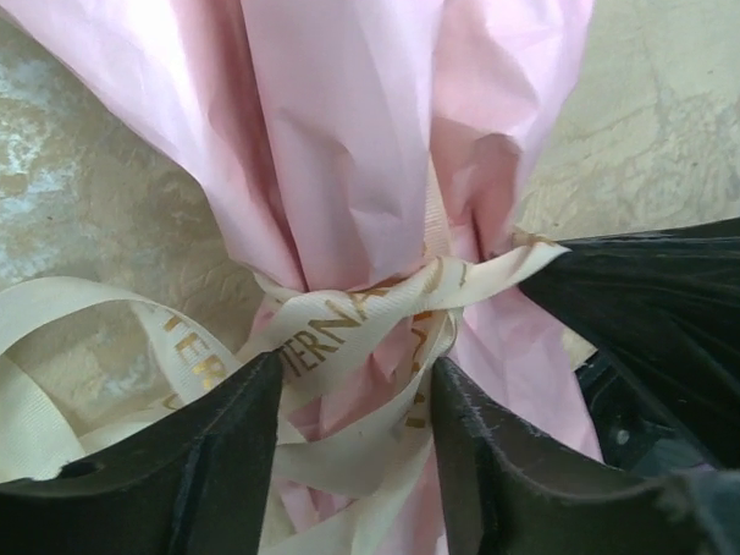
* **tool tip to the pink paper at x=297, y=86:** 7.8 cm
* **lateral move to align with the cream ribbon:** 0.5 cm left
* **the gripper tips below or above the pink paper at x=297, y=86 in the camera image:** below
